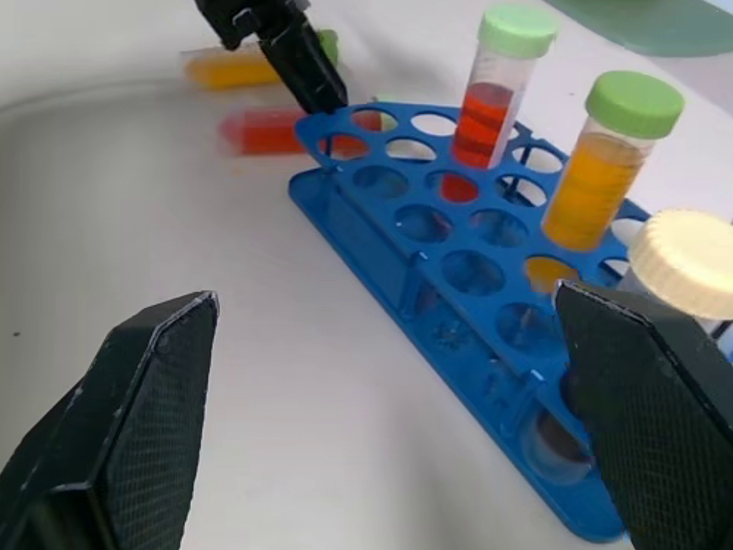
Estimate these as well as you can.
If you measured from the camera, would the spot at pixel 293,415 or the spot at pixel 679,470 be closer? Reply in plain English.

The spot at pixel 679,470, it seems.

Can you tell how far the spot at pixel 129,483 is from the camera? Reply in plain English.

It's roughly 6.2 centimeters from the lens.

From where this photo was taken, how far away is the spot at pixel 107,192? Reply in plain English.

32.0 centimeters from the camera.

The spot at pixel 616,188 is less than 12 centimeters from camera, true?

no

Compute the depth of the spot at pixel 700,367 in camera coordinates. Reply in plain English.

The camera is 7.0 centimeters from the spot at pixel 700,367.

